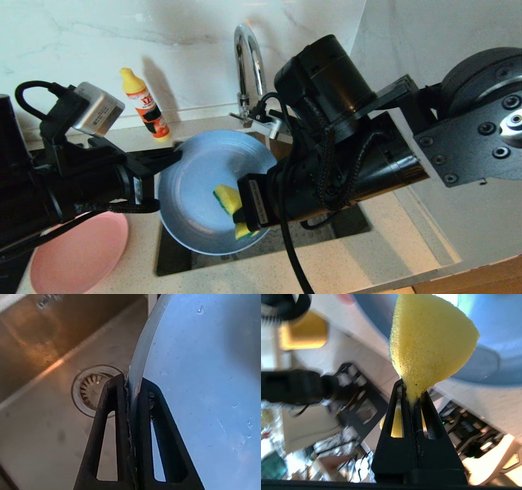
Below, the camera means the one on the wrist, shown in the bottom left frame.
Input: The point at [82, 361] to the point at [35, 385], how far in m? No need to be exact.
Output: 0.11 m
Input: What's the depth of the sink @ [18, 382] in this frame in m? No need to be exact.
Output: 0.59 m
Input: Straight-line distance, the point at [62, 444] to the sink @ [18, 382] in m? No need to be exact.
Output: 0.15 m
Input: Of the point at [66, 464] and the point at [82, 361], which has the smaller depth?
Output: the point at [66, 464]
Input: What's the depth to the point at [62, 444] in m? No need to be exact.
Output: 0.58 m
